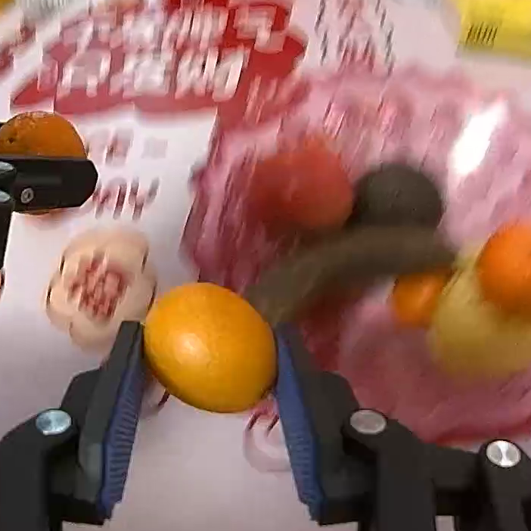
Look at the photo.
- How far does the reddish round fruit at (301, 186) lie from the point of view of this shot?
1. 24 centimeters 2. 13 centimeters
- 1.
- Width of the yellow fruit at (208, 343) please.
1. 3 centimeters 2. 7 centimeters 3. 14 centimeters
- 1.
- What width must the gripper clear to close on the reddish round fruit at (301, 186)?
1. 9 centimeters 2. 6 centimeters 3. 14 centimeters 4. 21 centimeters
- 2.
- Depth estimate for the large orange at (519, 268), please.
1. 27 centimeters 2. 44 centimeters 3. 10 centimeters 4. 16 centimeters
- 4.
